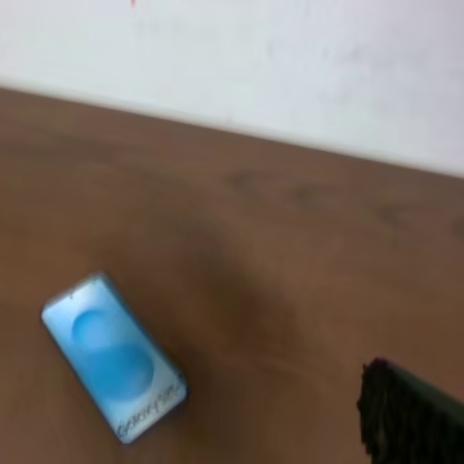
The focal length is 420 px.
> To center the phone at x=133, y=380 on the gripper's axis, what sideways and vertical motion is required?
left 3.7 centimeters and down 21.5 centimeters
